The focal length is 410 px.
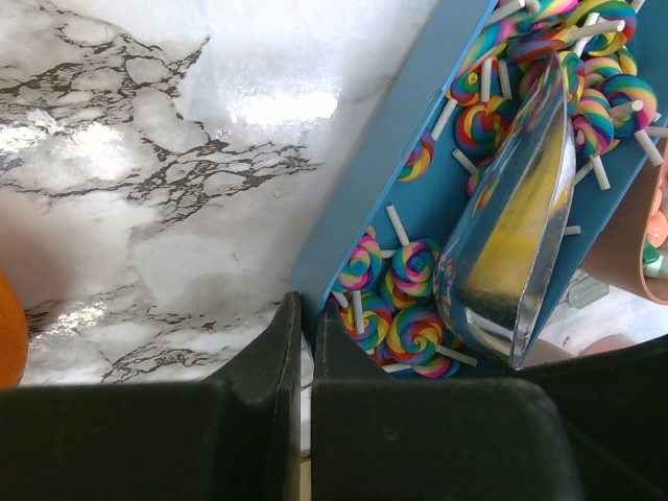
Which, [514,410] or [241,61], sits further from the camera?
[241,61]

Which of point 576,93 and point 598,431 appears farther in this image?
point 576,93

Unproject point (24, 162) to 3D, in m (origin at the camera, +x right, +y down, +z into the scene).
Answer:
(-0.099, -0.030, 0.129)

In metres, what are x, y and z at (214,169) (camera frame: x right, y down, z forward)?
(-0.045, -0.032, 0.150)

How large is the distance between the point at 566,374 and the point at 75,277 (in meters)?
0.170

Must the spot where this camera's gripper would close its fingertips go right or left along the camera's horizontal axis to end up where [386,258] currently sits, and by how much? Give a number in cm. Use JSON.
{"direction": "right", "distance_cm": 2.7}

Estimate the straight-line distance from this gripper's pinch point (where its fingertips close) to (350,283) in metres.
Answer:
0.016

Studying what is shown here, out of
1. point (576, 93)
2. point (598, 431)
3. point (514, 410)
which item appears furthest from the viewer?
point (576, 93)

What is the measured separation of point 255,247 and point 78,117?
0.241ft

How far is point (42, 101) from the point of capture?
0.126 metres

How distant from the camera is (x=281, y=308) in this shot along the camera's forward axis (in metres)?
0.127

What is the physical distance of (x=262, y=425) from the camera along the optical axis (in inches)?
1.81

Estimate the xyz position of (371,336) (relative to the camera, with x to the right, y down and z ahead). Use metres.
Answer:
(0.014, 0.033, 0.166)

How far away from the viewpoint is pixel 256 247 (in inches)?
6.45

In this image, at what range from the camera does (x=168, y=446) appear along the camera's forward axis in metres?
0.031

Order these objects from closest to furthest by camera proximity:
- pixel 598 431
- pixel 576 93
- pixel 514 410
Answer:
pixel 514 410 < pixel 598 431 < pixel 576 93

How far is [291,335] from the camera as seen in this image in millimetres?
104

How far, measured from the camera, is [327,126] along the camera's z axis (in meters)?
0.160

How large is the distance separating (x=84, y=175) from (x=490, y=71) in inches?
6.02

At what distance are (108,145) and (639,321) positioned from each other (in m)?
0.325

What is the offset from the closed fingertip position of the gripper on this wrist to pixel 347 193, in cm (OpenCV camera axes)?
(1.0, -4.1, 0.0)

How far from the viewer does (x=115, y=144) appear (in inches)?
5.36

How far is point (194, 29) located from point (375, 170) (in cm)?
7.6

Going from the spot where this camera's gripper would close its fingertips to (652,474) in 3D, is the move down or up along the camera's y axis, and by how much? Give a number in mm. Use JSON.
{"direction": "down", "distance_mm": 42}

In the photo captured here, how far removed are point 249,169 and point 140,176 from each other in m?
0.038

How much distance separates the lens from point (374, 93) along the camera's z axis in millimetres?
163

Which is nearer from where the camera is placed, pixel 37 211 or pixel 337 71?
pixel 37 211
